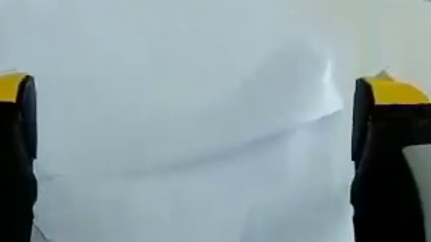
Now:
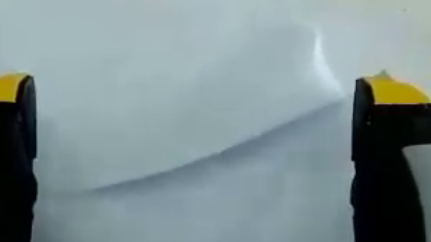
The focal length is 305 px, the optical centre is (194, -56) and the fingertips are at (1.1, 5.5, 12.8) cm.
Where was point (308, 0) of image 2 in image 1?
[322, 31]
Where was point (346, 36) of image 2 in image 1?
[350, 64]
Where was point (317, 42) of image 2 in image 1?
[328, 67]
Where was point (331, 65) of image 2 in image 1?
[336, 86]
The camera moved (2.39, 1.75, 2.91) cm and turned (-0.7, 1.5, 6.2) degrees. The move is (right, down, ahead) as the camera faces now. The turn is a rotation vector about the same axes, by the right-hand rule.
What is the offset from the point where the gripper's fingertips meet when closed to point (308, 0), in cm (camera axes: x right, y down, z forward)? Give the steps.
Same point in image 1: (322, 31)
Lens distortion: too large to triangulate
Depth ≈ 19.0 cm
Right of the camera ≈ 7.6 cm
Down from the camera ≈ 3.7 cm
From the fingertips = (right, down, depth) - fingertips = (7.6, 3.7, 19.0) - (1.1, 5.5, 12.8) = (6.5, -1.8, 6.2) cm
Would the fingertips close on that exact spot? no
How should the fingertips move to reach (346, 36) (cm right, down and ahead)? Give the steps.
Same point in image 1: (350, 64)
Lens distortion: too large to triangulate
Depth ≈ 15.5 cm
Right of the camera ≈ 8.8 cm
Down from the camera ≈ 5.3 cm
From the fingertips = (right, down, depth) - fingertips = (8.8, 5.3, 15.5) - (1.1, 5.5, 12.8) = (7.7, -0.2, 2.7) cm
Would the fingertips close on that exact spot? no
